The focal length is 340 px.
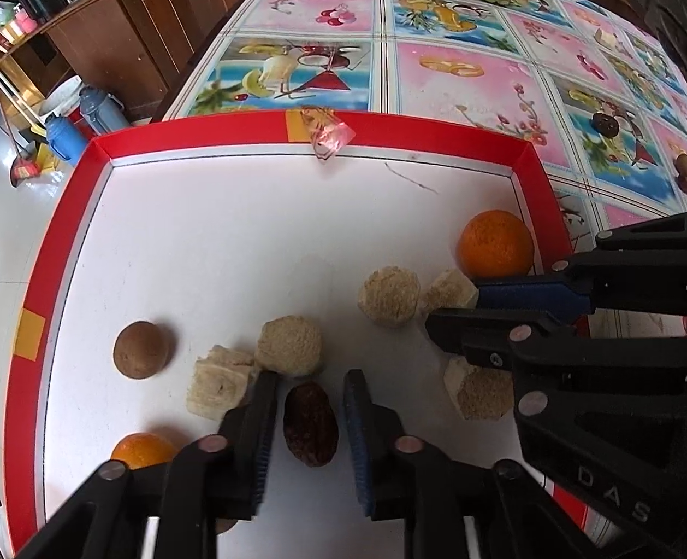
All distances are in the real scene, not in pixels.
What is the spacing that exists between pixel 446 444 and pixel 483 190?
127 millimetres

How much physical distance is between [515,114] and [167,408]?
0.931ft

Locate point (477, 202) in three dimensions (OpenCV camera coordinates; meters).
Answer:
(0.071, -0.041, 0.163)

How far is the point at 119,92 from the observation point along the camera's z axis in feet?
3.653

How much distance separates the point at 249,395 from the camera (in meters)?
0.109

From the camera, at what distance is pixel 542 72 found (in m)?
0.229

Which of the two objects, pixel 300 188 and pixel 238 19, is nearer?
pixel 300 188

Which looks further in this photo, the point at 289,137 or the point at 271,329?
the point at 289,137

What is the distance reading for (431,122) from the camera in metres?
0.156

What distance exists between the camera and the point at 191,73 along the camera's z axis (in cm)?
22.0

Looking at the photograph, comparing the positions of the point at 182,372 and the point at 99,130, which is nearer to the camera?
the point at 182,372

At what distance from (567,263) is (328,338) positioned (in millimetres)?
99

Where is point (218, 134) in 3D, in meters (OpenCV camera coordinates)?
(-0.067, -0.082, 0.166)

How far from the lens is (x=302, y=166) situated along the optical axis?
171mm

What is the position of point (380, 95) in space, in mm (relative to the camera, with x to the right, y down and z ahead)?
(29, -128, 210)

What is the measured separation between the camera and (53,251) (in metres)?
0.133

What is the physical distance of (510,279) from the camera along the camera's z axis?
116 millimetres

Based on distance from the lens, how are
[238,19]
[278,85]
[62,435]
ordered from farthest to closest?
[238,19], [278,85], [62,435]

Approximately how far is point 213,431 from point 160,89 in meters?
1.573

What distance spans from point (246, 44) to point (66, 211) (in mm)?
205

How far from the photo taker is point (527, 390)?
69 millimetres

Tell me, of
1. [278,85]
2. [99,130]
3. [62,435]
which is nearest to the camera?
[62,435]

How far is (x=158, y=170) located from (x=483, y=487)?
0.705 ft
